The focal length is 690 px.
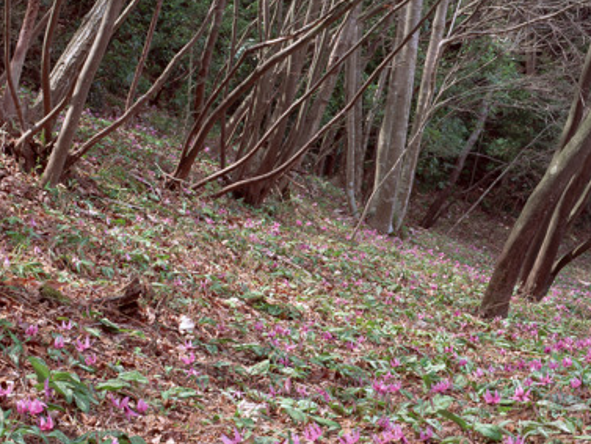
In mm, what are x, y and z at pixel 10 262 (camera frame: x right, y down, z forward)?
(-1667, 239, 4098)

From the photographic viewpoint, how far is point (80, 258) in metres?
4.66

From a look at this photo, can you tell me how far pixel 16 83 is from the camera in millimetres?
6372

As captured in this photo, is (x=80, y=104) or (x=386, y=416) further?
(x=80, y=104)

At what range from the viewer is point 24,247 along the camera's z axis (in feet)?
14.7

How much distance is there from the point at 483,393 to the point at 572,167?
10.4 ft

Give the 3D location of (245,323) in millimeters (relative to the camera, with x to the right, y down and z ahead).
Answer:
(-327, 670, 4524)

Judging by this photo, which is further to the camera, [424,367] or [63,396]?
[424,367]

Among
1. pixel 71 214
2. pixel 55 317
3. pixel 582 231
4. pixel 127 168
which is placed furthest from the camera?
pixel 582 231

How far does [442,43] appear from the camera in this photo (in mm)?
12446

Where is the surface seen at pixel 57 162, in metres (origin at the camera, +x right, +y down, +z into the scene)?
(-2.03, -0.51, 5.97)

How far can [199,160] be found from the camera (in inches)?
440

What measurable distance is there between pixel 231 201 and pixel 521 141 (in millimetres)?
15178

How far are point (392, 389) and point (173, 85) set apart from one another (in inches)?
562

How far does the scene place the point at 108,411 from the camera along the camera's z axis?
9.18 feet

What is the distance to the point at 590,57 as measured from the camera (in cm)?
708

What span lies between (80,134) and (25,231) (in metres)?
4.44

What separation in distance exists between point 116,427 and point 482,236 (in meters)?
20.2

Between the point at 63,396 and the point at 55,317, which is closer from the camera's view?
the point at 63,396

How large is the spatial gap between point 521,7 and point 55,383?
33.2ft

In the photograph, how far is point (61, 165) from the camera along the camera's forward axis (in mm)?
6009

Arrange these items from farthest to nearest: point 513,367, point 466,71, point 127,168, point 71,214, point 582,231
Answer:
1. point 582,231
2. point 466,71
3. point 127,168
4. point 71,214
5. point 513,367

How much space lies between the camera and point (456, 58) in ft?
54.0
